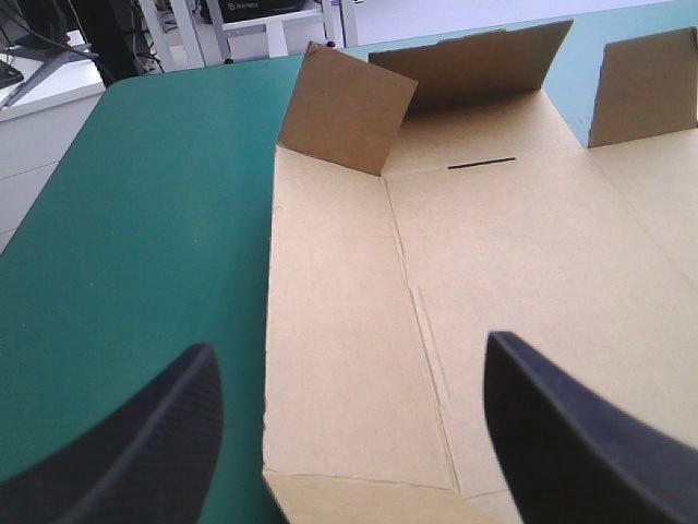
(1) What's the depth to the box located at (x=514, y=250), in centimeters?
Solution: 38.5 centimeters.
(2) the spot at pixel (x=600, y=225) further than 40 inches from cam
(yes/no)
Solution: No.
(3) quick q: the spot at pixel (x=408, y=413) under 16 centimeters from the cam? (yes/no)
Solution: No.
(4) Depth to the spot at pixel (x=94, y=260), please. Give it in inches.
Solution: 16.3 inches.
